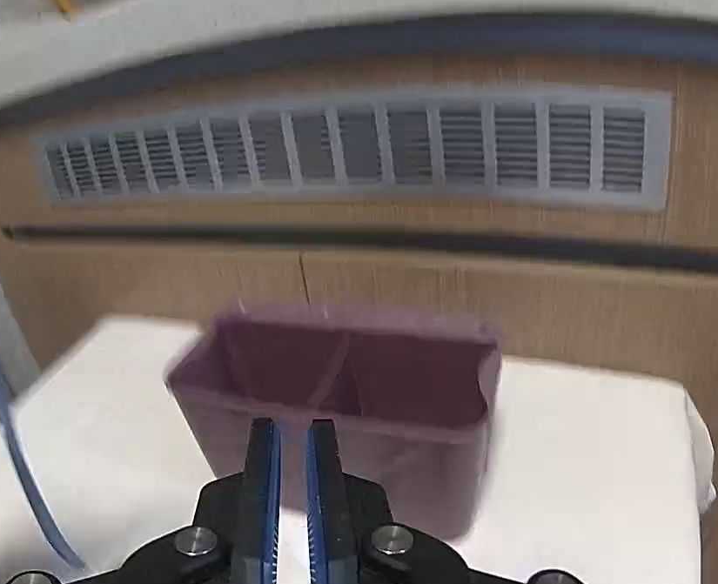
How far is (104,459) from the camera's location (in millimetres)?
383

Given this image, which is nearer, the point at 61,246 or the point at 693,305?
the point at 693,305

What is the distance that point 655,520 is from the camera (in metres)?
0.282

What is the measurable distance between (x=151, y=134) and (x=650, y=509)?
487 millimetres

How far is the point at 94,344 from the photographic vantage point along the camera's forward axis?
1.746ft

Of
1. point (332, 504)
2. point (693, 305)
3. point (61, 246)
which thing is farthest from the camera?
point (61, 246)

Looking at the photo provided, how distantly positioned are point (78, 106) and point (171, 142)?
0.387 ft

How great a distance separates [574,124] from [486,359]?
167mm

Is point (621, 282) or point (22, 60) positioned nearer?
point (621, 282)

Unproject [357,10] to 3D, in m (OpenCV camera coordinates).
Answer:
(0.003, -0.177, 0.305)

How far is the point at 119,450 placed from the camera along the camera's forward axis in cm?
39.3

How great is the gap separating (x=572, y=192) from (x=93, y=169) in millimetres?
435

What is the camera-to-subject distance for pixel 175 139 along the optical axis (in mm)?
428

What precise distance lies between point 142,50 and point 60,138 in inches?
6.96

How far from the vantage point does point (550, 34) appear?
0.297 meters

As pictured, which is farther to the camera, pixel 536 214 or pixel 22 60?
pixel 22 60

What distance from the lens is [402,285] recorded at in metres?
0.434

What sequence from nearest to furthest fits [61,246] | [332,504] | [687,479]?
[332,504] < [687,479] < [61,246]

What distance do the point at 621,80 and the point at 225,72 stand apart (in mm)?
288

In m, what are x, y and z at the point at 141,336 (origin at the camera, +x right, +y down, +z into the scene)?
(-0.230, 0.048, 0.535)

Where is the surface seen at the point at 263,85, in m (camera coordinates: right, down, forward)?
(-0.069, -0.156, 0.379)

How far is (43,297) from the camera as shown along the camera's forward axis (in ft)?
2.042

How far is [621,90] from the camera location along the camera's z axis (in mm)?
298
